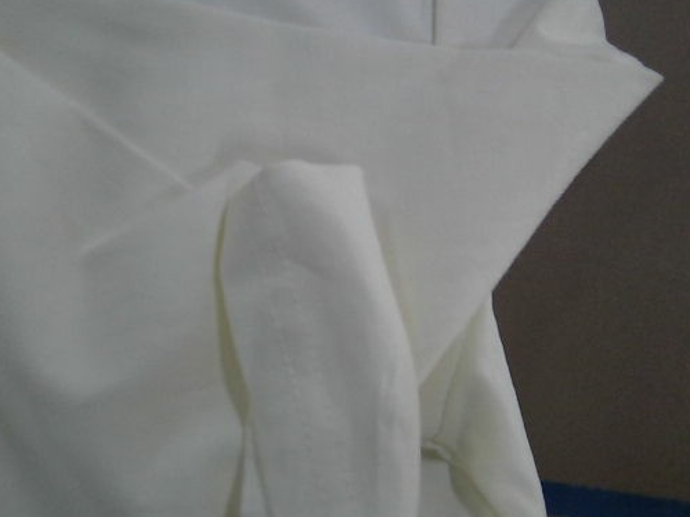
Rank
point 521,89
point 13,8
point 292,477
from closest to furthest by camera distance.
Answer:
point 292,477 → point 13,8 → point 521,89

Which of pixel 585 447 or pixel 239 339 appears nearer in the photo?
pixel 239 339

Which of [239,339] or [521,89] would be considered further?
[521,89]

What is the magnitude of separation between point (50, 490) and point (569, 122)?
181mm

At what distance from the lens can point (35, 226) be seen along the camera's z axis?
0.562 ft

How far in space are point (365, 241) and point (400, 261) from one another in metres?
0.014

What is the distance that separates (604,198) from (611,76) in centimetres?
4.1

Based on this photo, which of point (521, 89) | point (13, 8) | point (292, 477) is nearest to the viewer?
point (292, 477)

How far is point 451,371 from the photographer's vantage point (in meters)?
0.187

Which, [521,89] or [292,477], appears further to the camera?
[521,89]

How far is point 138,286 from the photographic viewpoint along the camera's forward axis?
17.5 centimetres

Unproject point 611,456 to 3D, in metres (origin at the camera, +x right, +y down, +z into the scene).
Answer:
(0.083, 0.062, 0.203)

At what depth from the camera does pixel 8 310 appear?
0.164 meters

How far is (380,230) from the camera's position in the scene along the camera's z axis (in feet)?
0.620

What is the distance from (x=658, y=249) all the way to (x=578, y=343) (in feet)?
0.157

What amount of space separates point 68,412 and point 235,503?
49mm

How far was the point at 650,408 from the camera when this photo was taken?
0.690ft

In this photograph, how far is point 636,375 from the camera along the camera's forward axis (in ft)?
0.695

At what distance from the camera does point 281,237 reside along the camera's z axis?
0.170 meters

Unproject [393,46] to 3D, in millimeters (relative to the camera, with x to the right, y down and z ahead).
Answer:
(16, -71, 216)

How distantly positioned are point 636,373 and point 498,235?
0.231 ft

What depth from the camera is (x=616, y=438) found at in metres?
0.205

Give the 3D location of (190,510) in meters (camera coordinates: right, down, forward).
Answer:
(-0.039, 0.064, 0.159)
